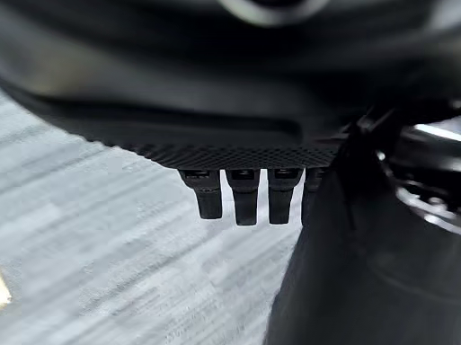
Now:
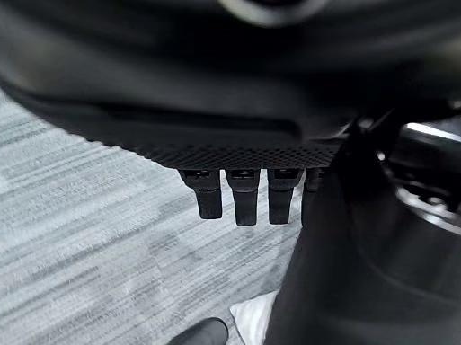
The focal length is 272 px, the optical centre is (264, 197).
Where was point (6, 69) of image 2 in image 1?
on the gripper
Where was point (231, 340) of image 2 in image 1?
hidden
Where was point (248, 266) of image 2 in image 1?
hidden
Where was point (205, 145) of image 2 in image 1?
on the gripper
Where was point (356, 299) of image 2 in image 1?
on the gripper
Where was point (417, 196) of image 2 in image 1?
on the gripper
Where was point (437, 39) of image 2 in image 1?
on the gripper
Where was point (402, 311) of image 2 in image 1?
on the gripper
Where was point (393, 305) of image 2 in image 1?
on the gripper
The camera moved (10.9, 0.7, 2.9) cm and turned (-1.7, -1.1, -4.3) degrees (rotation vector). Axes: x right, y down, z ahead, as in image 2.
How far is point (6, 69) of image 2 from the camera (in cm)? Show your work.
Same point in image 1: it moves with the camera, so can't triangulate
Depth by eye ≈ 5.1 cm
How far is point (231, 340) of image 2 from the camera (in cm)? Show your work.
Same point in image 1: hidden, so can't triangulate
Depth by eye ≈ 55.0 cm
